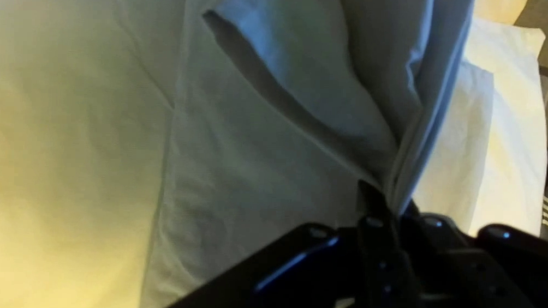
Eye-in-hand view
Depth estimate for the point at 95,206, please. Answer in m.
Somewhere near 0.222 m.

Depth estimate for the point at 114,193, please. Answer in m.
Somewhere near 0.223 m.

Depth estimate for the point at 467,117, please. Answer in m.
Somewhere near 0.273 m.

